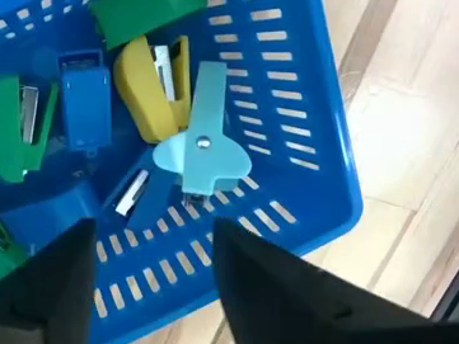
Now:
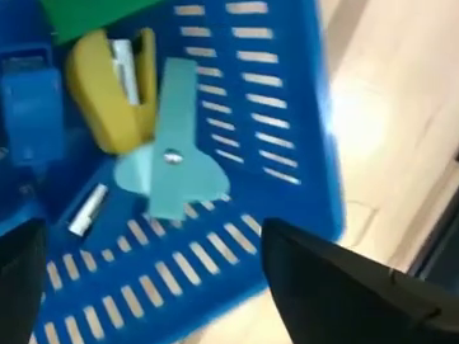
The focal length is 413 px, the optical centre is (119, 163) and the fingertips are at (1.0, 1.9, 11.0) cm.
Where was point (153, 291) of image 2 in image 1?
[187, 263]
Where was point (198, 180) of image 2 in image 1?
[225, 162]
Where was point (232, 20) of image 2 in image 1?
[255, 27]
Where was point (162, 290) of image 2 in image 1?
[195, 262]
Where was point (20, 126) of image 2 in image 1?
[76, 116]
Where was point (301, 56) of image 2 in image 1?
[313, 53]
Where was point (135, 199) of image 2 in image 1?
[172, 185]
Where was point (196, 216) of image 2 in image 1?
[227, 202]
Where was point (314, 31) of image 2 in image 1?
[323, 31]
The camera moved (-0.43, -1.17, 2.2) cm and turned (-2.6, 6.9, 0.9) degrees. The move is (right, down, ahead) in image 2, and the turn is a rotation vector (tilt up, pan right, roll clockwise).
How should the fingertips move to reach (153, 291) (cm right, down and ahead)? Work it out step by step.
In image 1: (187, 263)
Lens distortion: small
With the camera's turn undone = (187, 263) rotated by (2.6, -6.9, -0.9) degrees = (138, 242)
Disparity in y = 242 - 291 = -49 px
Pixels from centre = 242 - 163 = 79 px
Depth = (focal length * move down - pixels from centre * move ahead) / disparity = (413 * (-1.17) - 79 * 2.2) / (-49) = (-483.21 - 173.8) / (-49) = -657.01 / (-49) = 13.4 cm
Right of the camera = (x - centre x) * depth / focal length = (153 - 119) * 13.4 / 413 = 1.1 cm
Down from the camera = (y - centre y) * depth / focal length = (291 - 163) * 13.4 / 413 = 4.2 cm
Offset = (right, down, depth) - fingertips = (1.1, 4.2, 13.4) - (1.0, 1.9, 11.0) = (0.1, 2.3, 2.4) cm
Between the fingers? no
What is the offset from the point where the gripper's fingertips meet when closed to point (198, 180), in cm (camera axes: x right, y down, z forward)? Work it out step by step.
In image 1: (225, 162)
Lens distortion: small
With the camera's turn undone = (225, 162) rotated by (2.6, -6.9, -0.9) degrees = (173, 142)
Disparity in y = 142 - 180 = -38 px
Pixels from centre = 142 - 163 = -21 px
Depth = (focal length * move down - pixels from centre * move ahead) / disparity = (413 * (-1.17) - (-21) * 2.2) / (-38) = (-483.21 - (-46.2)) / (-38) = -437.01 / (-38) = 11.5 cm
Right of the camera = (x - centre x) * depth / focal length = (198 - 119) * 11.5 / 413 = 2.2 cm
Down from the camera = (y - centre y) * depth / focal length = (180 - 163) * 11.5 / 413 = 0.5 cm
Offset = (right, down, depth) - fingertips = (2.2, 0.5, 11.5) - (1.0, 1.9, 11.0) = (1.2, -1.4, 0.5) cm
Between the fingers? maybe
